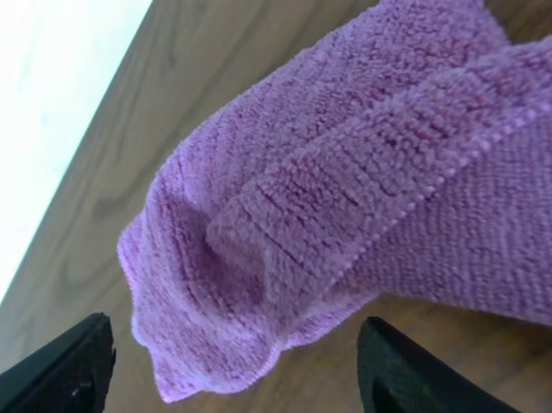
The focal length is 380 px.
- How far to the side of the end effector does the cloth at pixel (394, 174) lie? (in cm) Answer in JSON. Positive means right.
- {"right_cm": 3.8}
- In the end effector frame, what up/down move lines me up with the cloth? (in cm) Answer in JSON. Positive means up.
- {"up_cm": 4.2}
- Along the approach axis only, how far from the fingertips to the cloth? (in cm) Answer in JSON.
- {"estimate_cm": 1.1}
